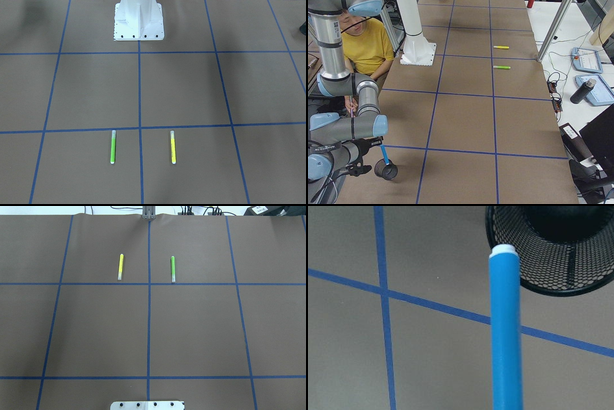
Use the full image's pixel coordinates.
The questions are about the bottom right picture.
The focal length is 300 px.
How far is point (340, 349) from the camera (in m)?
0.434
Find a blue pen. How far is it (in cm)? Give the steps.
Position in the image: (507, 371)
Edge pixels: (492, 372), (522, 372)
Apparent size = 522 - 492 = 30 px
Actual size ≈ 1.4 cm
Depth = focal length · actual size / apparent size = 300 · 1.4 / 30 = 14.0 cm
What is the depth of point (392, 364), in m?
0.422
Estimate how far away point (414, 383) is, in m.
0.433
